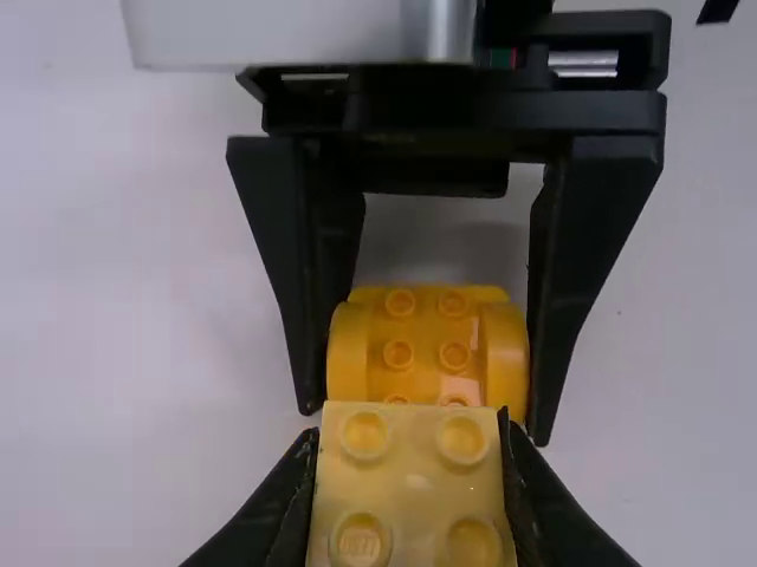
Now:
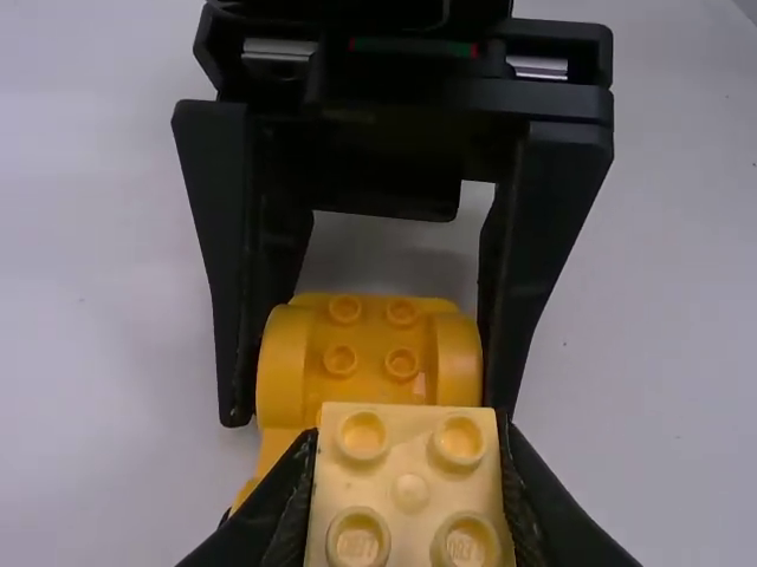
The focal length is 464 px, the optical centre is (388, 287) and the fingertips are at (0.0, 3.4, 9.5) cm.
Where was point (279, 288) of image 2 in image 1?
[339, 280]
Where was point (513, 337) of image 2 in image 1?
[556, 345]
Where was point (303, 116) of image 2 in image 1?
[345, 135]
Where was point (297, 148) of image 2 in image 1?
[346, 153]
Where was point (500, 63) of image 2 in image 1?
[543, 71]
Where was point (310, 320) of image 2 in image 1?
[369, 317]
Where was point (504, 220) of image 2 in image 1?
[549, 224]
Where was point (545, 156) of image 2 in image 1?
[590, 173]
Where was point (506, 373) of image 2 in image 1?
[550, 375]
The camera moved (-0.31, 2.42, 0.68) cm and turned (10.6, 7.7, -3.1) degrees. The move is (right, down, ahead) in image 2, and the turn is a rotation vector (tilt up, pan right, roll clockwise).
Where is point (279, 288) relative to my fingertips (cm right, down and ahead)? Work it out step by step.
Same point in image 1: (339, 280)
Lens distortion: small
Without the rotation = (339, 280) rotated by (-10.6, -7.7, 3.1) degrees = (271, 363)
Disparity in y = 363 − 288 = 75 px
Pixels from centre = 363 − 287 = 76 px
Depth = (focal length × move down − pixels from centre × move ahead) ÷ disparity = (464 × 2.42 − 76 × 0.68) ÷ 75 = (1122.88 − 51.68) ÷ 75 = 1071.2 ÷ 75 = 14.3 cm
Right of the camera = (x − centre x) × depth ÷ focal length = (279 − 388) × 14.3 ÷ 464 = -3.4 cm
Down from the camera = (y − centre y) × depth ÷ focal length = (288 − 287) × 14.3 ÷ 464 = 0.0 cm
From the fingertips = (right, down, depth) − fingertips = (-3.4, 0.0, 14.3) − (0.0, 3.4, 9.5) = (-3.4, -3.4, 4.8) cm
Between the fingers? no
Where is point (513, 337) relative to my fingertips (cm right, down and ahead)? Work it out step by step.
Same point in image 1: (556, 345)
Lens distortion: small
Without the rotation = (556, 345) rotated by (-10.6, -7.7, 3.1) degrees = (488, 439)
Disparity in y = 439 − 337 = 102 px
Pixels from centre = 439 − 287 = 152 px
Depth = (focal length × move down − pixels from centre × move ahead) ÷ disparity = (464 × 2.42 − 152 × 0.68) ÷ 102 = (1122.88 − 103.36) ÷ 102 = 1019.52 ÷ 102 = 10.0 cm
Right of the camera = (x − centre x) × depth ÷ focal length = (513 − 388) × 10.0 ÷ 464 = 2.7 cm
Down from the camera = (y − centre y) × depth ÷ focal length = (337 − 287) × 10.0 ÷ 464 = 1.1 cm
From the fingertips = (right, down, depth) − fingertips = (2.7, 1.1, 10.0) − (0.0, 3.4, 9.5) = (2.7, -2.3, 0.5) cm
Between the fingers? no
